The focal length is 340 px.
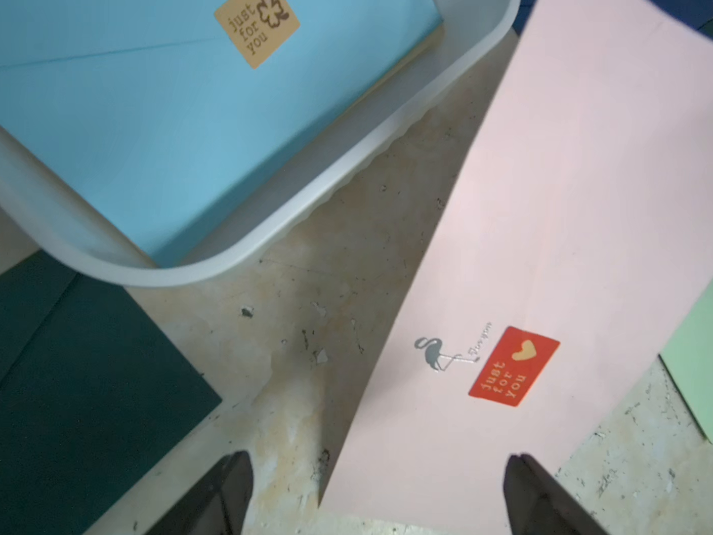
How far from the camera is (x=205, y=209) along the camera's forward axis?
0.175 m

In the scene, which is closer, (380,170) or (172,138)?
(172,138)

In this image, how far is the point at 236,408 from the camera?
179mm

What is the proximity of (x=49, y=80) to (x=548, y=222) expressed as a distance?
7.61 inches

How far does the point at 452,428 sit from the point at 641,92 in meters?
0.132

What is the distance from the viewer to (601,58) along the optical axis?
0.091 meters

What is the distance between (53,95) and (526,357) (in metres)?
0.210

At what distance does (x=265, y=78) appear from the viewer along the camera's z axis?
0.179m

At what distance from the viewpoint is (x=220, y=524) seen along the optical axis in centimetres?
8.6

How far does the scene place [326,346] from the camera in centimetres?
19.1

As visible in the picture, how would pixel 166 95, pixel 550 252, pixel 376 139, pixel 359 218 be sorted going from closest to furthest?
pixel 550 252
pixel 376 139
pixel 166 95
pixel 359 218

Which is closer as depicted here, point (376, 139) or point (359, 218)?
point (376, 139)

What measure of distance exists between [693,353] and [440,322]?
0.240m

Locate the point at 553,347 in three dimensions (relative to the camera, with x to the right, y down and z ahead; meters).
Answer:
(0.079, 0.030, 0.128)

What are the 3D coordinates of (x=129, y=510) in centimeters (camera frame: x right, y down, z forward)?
(-10.5, 10.7, 16.6)

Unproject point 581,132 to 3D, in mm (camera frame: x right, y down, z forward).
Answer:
(68, -38, 98)

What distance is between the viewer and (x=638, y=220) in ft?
0.360

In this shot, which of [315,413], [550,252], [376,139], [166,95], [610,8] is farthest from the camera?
[315,413]

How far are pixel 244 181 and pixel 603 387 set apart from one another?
193 millimetres

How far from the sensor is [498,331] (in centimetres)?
12.5

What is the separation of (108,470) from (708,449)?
0.366m

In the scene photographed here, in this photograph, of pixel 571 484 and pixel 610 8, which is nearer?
pixel 610 8

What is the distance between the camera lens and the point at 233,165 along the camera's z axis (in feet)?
0.586
